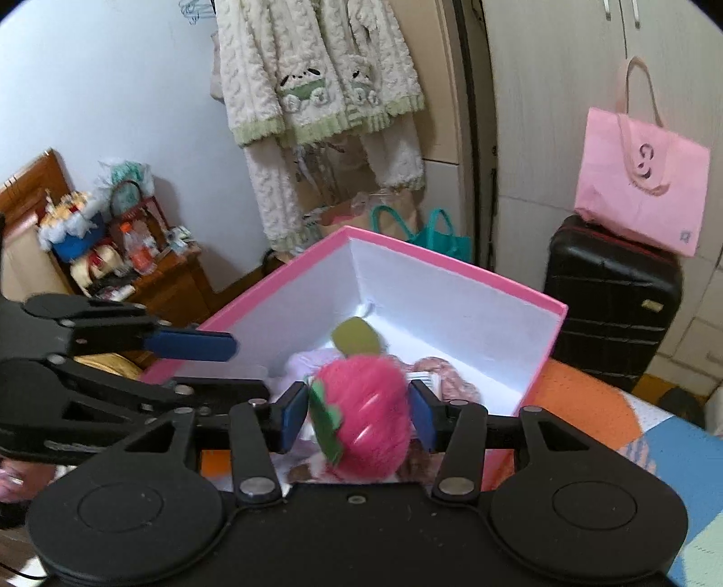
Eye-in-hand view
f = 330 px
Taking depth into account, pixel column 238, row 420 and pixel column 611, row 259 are 77.0 centimeters apart.
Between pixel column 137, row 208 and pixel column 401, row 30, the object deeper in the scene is pixel column 137, row 208.
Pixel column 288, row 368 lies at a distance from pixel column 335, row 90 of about 75.7 centimeters.
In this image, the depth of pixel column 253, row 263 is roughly 155.3 centimeters.
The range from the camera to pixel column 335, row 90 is 71.8 centimeters.
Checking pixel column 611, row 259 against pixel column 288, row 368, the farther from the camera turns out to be pixel column 611, row 259.
